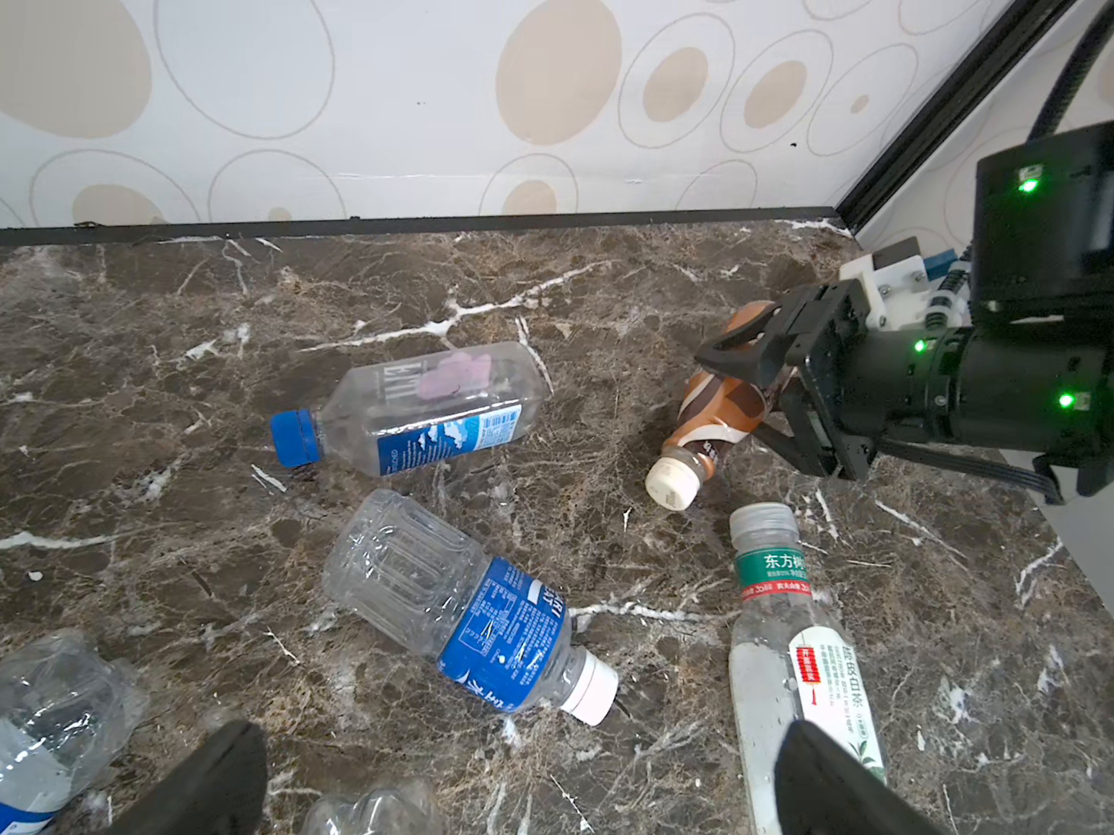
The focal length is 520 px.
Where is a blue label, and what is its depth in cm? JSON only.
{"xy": [501, 647], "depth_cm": 24.9}
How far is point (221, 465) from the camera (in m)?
0.315
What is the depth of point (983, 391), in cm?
23.2
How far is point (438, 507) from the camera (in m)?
0.336
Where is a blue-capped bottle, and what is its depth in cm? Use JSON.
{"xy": [408, 414], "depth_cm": 30.0}
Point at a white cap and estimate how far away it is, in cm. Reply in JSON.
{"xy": [593, 693], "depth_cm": 26.5}
